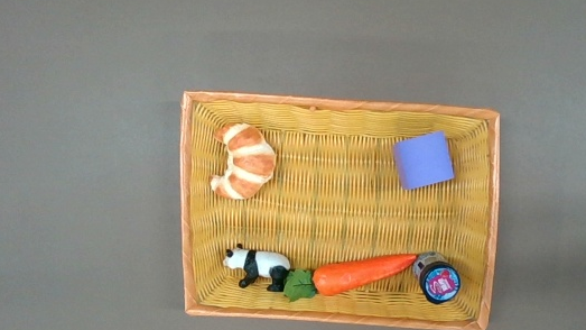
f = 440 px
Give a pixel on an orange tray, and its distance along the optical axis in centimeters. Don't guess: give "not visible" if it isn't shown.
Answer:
(340, 313), 56.3 centimeters
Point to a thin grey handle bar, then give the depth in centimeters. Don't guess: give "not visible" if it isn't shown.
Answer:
not visible
